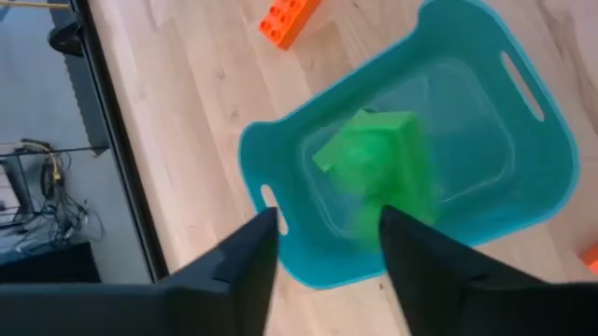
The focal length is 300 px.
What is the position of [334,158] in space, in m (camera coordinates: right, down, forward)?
(0.028, -0.011, 0.262)

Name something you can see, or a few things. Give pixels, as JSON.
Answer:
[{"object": "green block", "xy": [378, 168]}]

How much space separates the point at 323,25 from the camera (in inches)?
11.46

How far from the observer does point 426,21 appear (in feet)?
0.65

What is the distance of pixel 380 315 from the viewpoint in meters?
0.29

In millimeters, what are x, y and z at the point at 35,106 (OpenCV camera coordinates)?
(-2015, -488, 2269)

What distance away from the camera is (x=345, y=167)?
0.26 metres

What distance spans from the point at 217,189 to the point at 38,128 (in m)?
2.70

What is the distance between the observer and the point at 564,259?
0.715 feet

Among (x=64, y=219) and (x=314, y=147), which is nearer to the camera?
(x=314, y=147)

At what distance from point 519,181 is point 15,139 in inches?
133.11

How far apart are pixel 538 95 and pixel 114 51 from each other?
514 millimetres

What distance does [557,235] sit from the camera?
0.22m

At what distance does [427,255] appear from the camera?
0.234 feet

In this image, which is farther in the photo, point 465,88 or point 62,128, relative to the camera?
point 62,128

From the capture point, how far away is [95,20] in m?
0.46

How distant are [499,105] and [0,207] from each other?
293.3 centimetres
